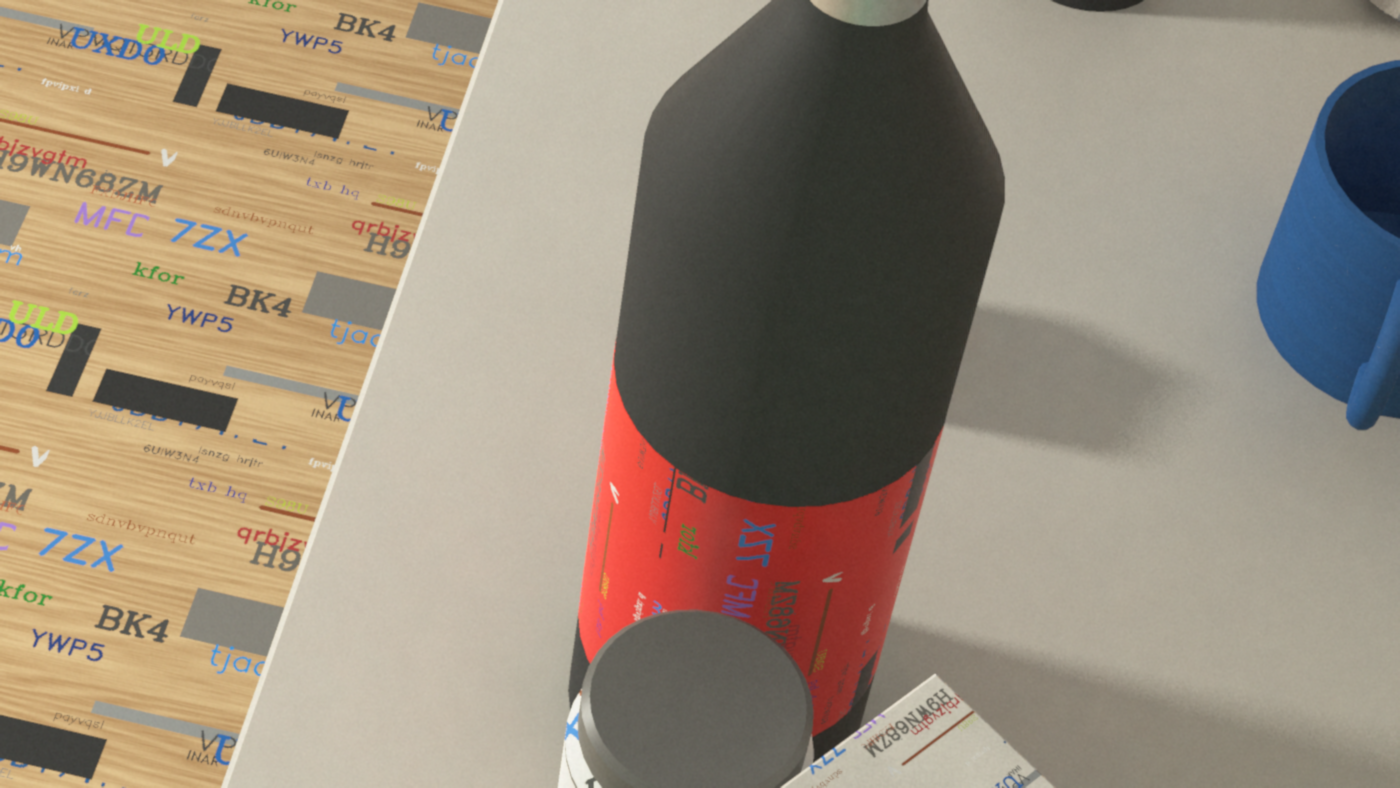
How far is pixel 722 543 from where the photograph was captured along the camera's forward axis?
0.79 metres

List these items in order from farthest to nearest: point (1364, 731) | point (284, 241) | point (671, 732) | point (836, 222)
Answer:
point (284, 241)
point (1364, 731)
point (671, 732)
point (836, 222)

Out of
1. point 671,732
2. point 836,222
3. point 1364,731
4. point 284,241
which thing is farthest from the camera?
point 284,241

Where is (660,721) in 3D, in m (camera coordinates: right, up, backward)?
(-0.010, -0.080, -0.754)

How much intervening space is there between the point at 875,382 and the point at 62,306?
3.650 ft

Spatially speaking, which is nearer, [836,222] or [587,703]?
[836,222]

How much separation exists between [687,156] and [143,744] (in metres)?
0.95

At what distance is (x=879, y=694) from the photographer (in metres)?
0.93

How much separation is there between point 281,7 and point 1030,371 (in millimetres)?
1027

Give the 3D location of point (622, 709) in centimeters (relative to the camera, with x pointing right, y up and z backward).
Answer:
(-1.9, -7.7, -75.5)

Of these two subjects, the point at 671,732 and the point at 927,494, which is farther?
the point at 927,494

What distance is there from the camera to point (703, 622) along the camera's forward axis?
77.4cm

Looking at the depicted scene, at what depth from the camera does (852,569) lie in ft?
2.64

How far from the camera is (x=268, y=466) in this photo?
5.643 feet

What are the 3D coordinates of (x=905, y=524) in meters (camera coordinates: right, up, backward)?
(0.054, -0.034, -0.812)

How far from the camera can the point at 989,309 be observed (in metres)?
1.03

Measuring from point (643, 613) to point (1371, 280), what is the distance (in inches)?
11.32

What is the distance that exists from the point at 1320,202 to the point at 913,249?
1.014 feet

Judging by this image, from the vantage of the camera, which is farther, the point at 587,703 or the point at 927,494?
the point at 927,494

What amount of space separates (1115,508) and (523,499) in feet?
0.62

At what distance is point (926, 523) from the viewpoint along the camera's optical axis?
972 millimetres

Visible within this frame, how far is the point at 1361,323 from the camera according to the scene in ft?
3.26

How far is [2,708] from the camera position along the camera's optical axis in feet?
5.26
